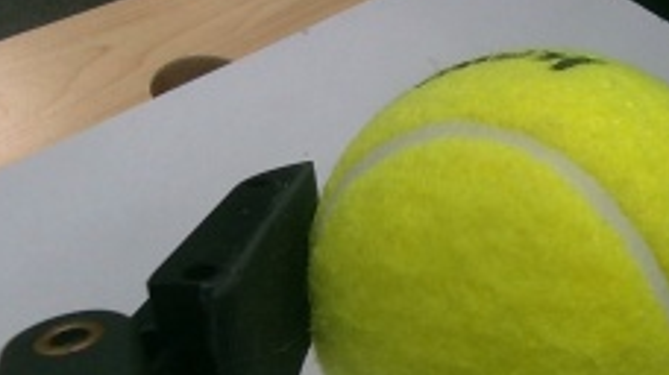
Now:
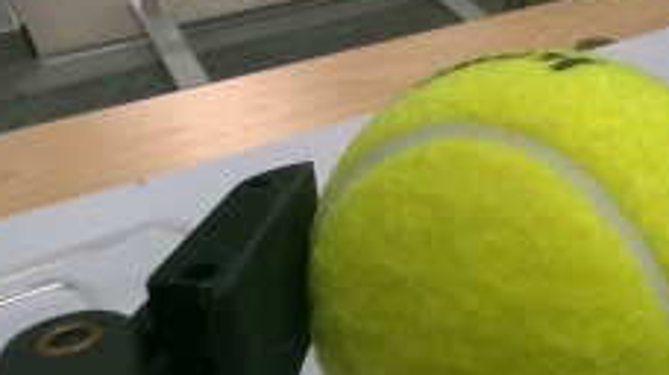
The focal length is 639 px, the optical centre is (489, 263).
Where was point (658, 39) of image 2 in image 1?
[273, 62]
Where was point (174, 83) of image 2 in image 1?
out of view
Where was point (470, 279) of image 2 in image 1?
moved
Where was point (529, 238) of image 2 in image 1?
moved
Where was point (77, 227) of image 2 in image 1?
out of view
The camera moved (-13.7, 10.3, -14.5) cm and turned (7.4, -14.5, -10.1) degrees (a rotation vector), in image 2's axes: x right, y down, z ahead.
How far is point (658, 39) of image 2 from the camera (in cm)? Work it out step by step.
In image 1: (273, 62)
Lens distortion: small
Without the rotation = (273, 62) rotated by (-7.4, 14.5, 10.1) degrees = (474, 138)
Parallax in x = 474 - 658 = -184 px
Pixels from centre = 474 - 489 = -15 px
Depth = (focal length * move right - pixels from centre * move ahead) / parallax = (639 * (-13.7) - (-15) * (-14.5)) / (-184) = (-8754.3 - 217.5) / (-184) = -8971.8 / (-184) = 48.8 cm
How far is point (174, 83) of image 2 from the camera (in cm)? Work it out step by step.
In image 1: out of view, so can't triangulate
Estimated depth: about 144.9 cm
